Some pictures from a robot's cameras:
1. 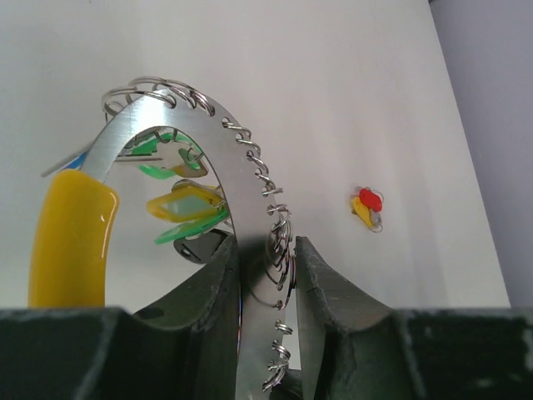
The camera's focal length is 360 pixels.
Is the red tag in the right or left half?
right
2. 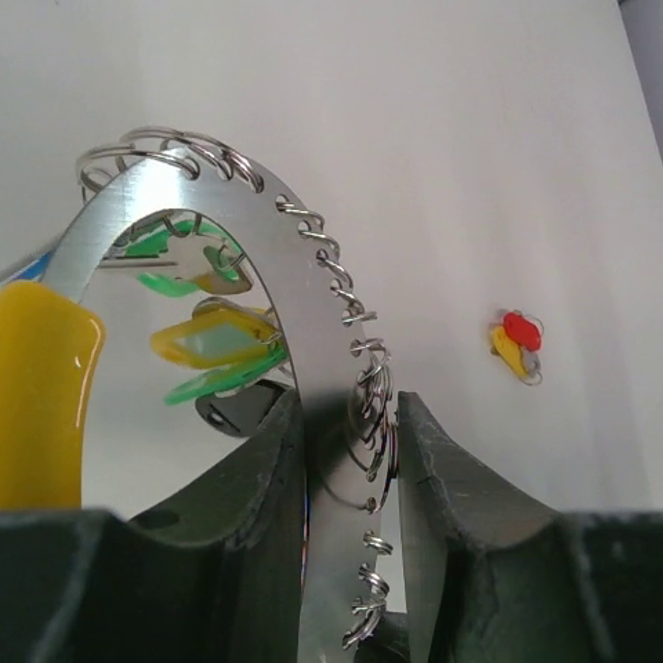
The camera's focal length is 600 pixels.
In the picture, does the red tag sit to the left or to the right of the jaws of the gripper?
right
